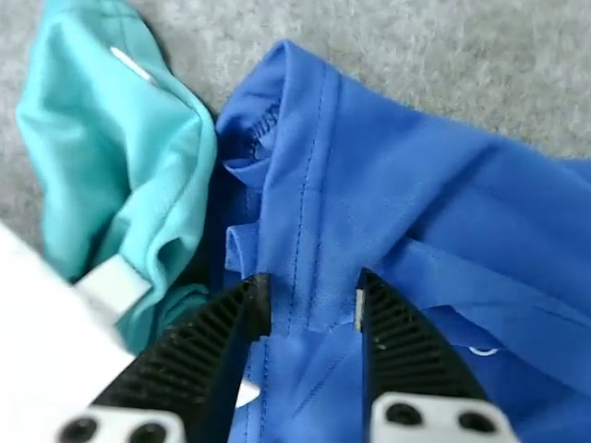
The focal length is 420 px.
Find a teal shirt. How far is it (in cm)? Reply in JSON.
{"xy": [112, 156], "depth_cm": 14.4}
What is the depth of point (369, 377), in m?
0.09
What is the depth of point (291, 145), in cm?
13.3
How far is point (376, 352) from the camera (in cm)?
9.3
